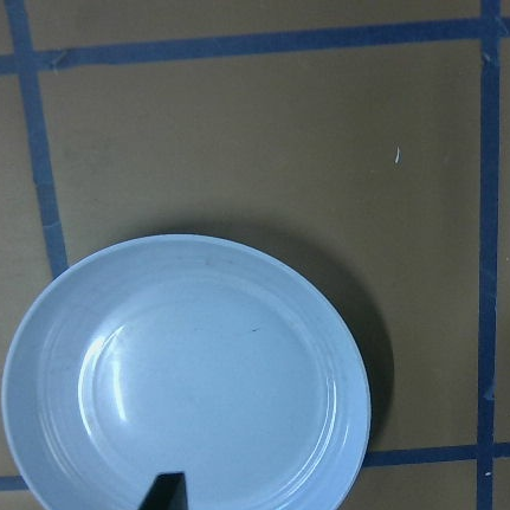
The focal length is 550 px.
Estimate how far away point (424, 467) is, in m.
0.337
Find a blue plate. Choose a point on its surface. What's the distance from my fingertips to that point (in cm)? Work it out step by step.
Where the fingertips would meet: at (350, 482), depth ≈ 16.0 cm
Blue plate: at (184, 392), depth ≈ 32.0 cm
Ahead = object depth − fingertip depth = 32.0 − 16.0 = 16.0 cm
Right of the fingertips ≈ -8.5 cm
Down from the fingertips ≈ 0.5 cm
Total distance = √(ahead² + right² + down²) = √(16.0² + (-8.5)² + 0.5²) = 18.1 cm
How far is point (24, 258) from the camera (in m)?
0.306
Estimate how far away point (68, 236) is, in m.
0.303
